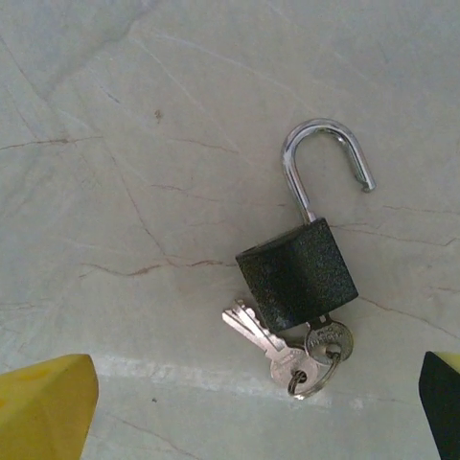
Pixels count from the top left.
To line the gripper up with the shackle at (319, 125), it needs to move two centimetres right.
Depth-wise, along the approach, the silver key at (328, 335) lies in front of the fingers by three centimetres.
The camera depth at the shackle at (319, 125) is twelve centimetres.
Along the tool axis, the dark padlock at (296, 273) sits beyond the tool tip by three centimetres.
Measured against the claw, the dark padlock at (296, 273) lies right.
With respect to the fingers, the silver key at (328, 335) is located on the right.
